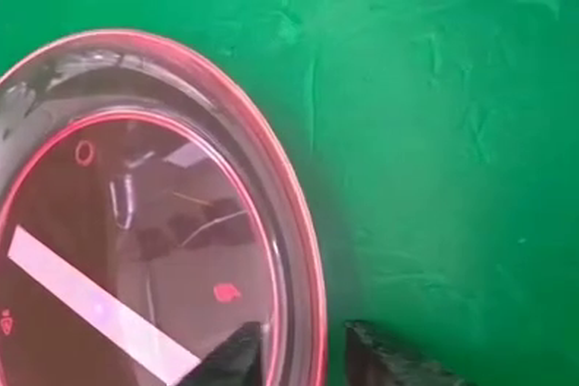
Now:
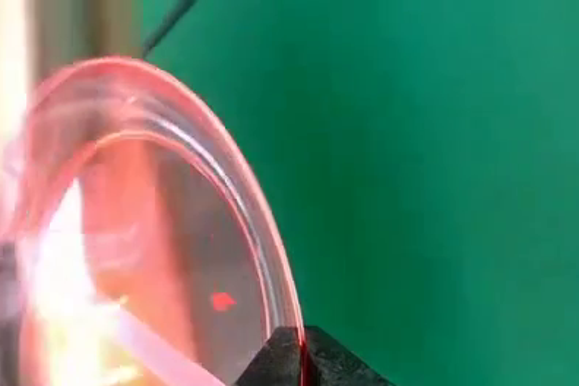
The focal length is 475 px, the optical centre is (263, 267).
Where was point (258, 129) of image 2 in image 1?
out of view
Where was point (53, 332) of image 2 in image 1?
out of view
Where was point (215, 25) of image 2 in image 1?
out of view
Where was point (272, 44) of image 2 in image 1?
out of view
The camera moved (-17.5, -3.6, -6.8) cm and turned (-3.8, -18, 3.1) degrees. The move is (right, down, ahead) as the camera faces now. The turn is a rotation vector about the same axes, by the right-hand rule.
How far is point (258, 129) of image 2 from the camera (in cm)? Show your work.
In image 1: out of view, so can't triangulate
Depth ≈ 38.4 cm
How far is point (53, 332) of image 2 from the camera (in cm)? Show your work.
In image 1: out of view, so can't triangulate
Depth ≈ 18.0 cm
